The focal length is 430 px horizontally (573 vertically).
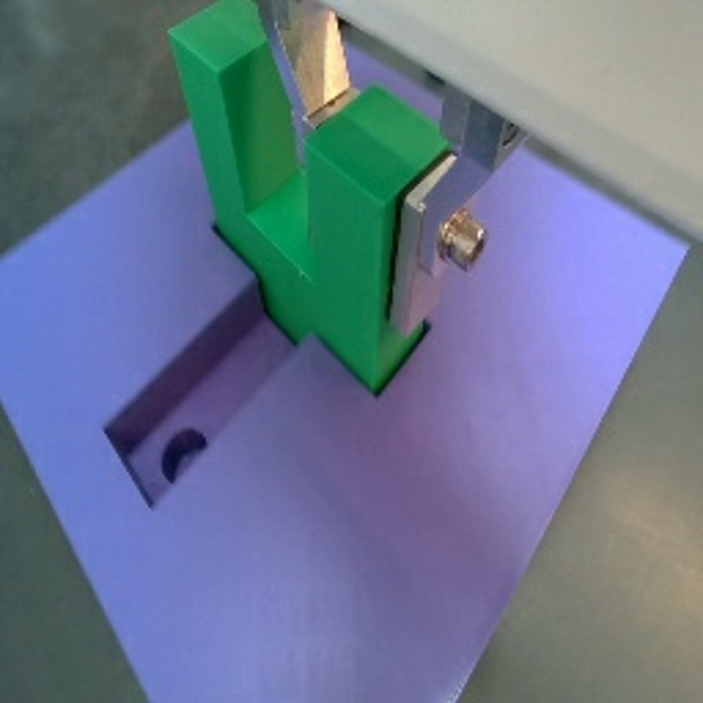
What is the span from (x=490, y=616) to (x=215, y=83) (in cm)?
15.5

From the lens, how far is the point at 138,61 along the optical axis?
298 mm

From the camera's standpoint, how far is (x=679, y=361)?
0.22 metres

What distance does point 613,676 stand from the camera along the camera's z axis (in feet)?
0.53

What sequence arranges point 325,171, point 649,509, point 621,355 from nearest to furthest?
1. point 325,171
2. point 621,355
3. point 649,509

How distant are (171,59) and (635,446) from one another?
344 millimetres

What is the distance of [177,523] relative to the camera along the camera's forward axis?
0.14 meters

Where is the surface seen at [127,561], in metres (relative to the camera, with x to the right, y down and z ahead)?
(-0.069, 0.050, 0.136)

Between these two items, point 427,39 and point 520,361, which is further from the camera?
point 520,361

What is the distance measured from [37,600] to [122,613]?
87 millimetres

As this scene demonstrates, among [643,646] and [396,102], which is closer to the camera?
[396,102]

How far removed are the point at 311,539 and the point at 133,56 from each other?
0.29m

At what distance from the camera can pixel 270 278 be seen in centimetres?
18.7

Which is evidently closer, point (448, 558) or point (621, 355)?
point (448, 558)

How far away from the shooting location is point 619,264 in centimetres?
18.0

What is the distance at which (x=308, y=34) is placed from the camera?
123mm

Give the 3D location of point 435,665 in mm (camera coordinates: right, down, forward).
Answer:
(26, 66, 120)

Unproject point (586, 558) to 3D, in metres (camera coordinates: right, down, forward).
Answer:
(0.103, 0.065, 0.180)

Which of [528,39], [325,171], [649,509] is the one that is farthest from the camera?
[649,509]

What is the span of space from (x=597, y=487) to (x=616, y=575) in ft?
0.10

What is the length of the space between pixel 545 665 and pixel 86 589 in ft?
0.63

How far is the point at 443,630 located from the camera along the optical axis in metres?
0.12

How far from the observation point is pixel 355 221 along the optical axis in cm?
12.3
